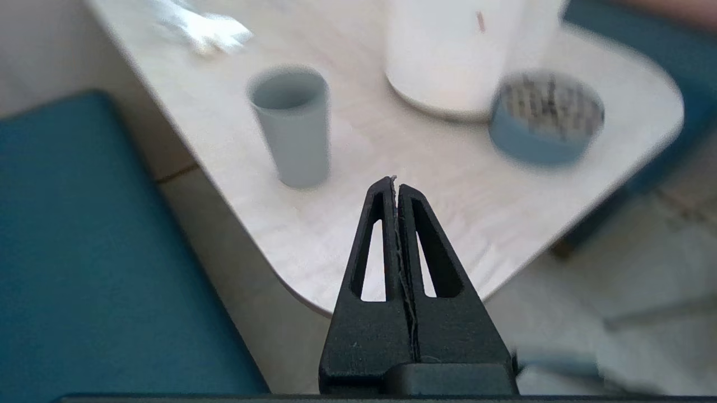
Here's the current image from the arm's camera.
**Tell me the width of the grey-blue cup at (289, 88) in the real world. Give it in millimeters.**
approximately 65 millimeters

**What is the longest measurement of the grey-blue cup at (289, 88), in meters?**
approximately 0.126 meters

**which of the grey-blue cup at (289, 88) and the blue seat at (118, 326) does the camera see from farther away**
the blue seat

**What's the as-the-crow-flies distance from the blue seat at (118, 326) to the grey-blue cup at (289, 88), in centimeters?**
approximately 51.1 centimeters

